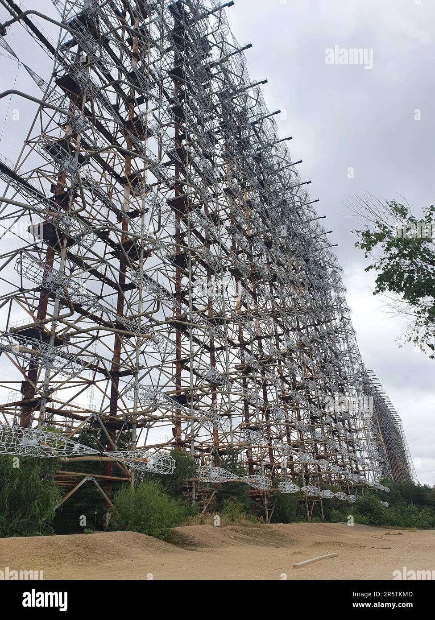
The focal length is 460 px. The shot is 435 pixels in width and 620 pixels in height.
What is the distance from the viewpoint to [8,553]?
332 inches

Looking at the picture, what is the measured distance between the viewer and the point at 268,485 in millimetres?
23094

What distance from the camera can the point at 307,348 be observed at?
134ft

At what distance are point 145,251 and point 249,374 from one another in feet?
38.5

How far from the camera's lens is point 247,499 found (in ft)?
71.2

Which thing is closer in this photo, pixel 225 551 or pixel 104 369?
pixel 225 551

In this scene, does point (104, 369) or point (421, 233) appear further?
point (104, 369)

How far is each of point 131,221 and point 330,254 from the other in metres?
41.7

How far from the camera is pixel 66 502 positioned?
14688 mm

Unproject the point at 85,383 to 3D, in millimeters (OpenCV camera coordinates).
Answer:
(-4837, 2714, 16859)

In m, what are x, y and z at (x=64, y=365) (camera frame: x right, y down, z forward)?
(-4.36, 1.57, 13.09)

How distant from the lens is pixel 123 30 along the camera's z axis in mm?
23453

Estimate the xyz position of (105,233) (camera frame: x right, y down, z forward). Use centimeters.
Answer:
(-473, -320, 1931)

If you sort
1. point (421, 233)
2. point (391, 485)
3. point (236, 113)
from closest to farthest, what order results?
1. point (421, 233)
2. point (236, 113)
3. point (391, 485)

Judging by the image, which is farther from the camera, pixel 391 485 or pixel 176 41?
pixel 391 485

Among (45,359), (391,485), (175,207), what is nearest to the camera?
(45,359)

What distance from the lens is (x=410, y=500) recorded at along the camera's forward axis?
2125 inches

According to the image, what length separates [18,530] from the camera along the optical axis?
34.5ft

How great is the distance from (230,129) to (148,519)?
92.0 ft

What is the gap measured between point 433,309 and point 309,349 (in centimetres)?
3116

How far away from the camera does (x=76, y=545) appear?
33.1 feet

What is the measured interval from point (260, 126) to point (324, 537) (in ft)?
102

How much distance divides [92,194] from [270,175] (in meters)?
25.1
